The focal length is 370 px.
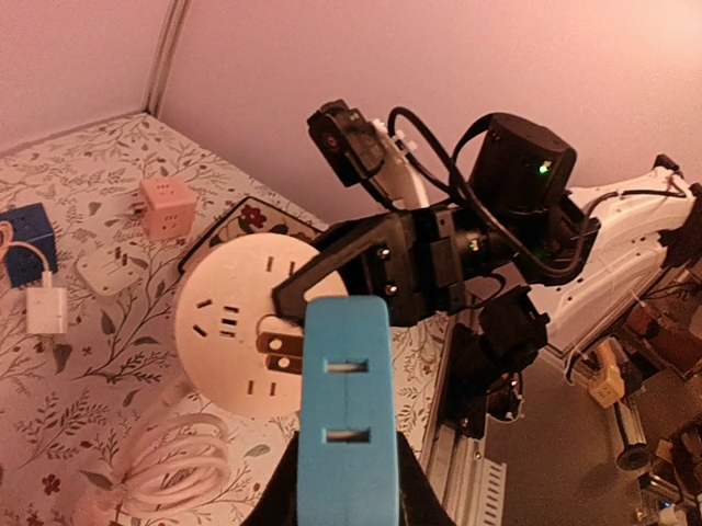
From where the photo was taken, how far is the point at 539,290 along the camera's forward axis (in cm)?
40.5

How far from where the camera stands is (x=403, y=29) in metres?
0.49

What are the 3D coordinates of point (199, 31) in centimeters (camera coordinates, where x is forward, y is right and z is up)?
(59.6, -28.8, 44.1)

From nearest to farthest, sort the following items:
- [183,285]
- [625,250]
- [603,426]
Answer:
[183,285] → [625,250] → [603,426]

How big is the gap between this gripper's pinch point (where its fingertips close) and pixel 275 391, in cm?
10.4

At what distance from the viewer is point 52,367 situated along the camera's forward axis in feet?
0.84

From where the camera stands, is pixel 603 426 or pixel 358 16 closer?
pixel 358 16

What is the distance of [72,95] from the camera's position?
1.591 feet

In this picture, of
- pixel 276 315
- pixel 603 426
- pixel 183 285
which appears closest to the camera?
pixel 183 285

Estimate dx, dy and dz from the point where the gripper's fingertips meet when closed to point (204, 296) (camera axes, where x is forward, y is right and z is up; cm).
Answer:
(8.1, -7.1, 3.3)

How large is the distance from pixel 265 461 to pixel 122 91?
0.70 meters

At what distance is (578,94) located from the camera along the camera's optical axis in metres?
0.45

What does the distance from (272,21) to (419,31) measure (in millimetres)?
254

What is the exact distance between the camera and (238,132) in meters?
0.67

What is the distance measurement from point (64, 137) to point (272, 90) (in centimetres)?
37.6

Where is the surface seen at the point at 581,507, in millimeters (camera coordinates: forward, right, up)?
(381, 337, -360)

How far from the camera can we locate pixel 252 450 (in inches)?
11.80

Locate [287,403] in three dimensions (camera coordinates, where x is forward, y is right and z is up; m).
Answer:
(0.191, -0.032, -0.079)

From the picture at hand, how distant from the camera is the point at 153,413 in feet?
0.92

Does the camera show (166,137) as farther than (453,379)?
Yes

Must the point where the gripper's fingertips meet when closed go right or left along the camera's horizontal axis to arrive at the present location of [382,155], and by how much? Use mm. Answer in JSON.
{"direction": "right", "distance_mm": 21}

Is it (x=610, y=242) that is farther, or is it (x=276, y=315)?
(x=610, y=242)

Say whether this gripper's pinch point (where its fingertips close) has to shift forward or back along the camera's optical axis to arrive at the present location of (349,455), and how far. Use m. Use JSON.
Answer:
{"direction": "back", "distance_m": 0.039}

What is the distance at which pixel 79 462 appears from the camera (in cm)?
21.4

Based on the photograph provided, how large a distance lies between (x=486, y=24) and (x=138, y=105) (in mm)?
682

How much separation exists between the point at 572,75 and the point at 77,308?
2.305 feet

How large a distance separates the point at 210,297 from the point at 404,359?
1.143ft
